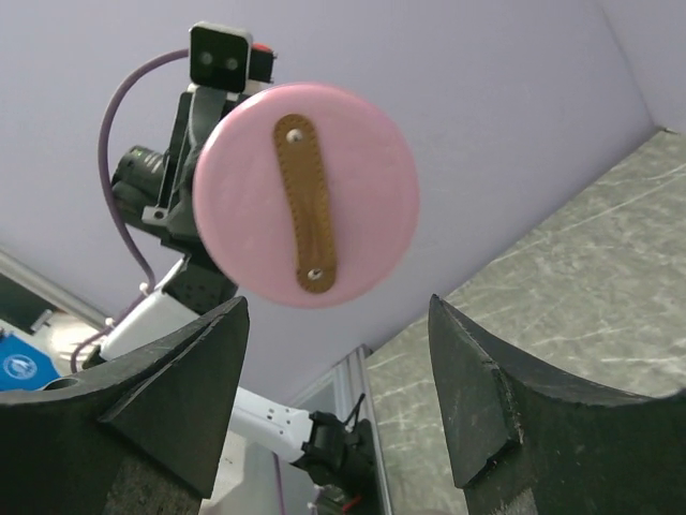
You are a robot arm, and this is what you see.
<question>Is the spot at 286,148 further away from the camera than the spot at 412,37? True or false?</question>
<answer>False.</answer>
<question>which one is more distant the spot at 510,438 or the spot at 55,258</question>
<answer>The spot at 55,258.</answer>
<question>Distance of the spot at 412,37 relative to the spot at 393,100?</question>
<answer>0.099 meters.</answer>
